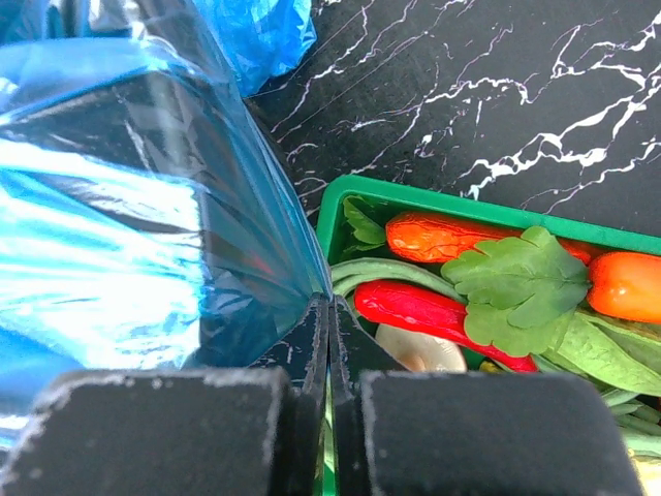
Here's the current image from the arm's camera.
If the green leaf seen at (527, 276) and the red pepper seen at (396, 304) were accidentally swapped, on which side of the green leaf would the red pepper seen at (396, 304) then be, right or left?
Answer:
right
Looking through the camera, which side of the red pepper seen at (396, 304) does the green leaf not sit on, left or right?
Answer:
left
